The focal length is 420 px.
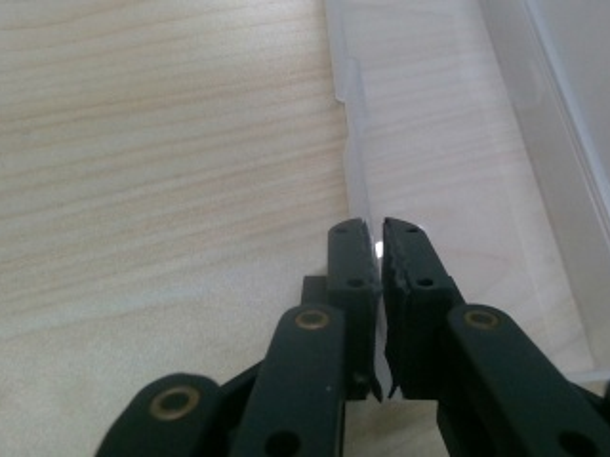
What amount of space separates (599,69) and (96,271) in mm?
197

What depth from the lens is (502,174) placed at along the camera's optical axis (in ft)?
0.452

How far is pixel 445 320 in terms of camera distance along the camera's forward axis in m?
0.072

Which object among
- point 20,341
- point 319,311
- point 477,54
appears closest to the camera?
point 319,311

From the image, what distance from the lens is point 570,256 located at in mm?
122

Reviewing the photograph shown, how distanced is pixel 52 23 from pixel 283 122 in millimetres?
81

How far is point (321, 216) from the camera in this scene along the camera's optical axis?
4.84 inches

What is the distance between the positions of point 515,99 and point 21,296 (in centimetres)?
16.9

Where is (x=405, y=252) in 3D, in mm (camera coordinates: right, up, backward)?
(21, -5, -84)

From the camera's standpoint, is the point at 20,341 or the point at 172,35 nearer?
the point at 20,341

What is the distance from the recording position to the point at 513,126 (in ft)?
0.481

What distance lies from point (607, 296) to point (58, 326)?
0.469 ft

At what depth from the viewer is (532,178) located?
0.139 metres

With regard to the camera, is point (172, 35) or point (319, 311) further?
point (172, 35)

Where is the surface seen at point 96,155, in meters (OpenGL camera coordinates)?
(-0.059, 0.021, -0.122)

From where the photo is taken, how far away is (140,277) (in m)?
0.110

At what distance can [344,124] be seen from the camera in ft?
0.451
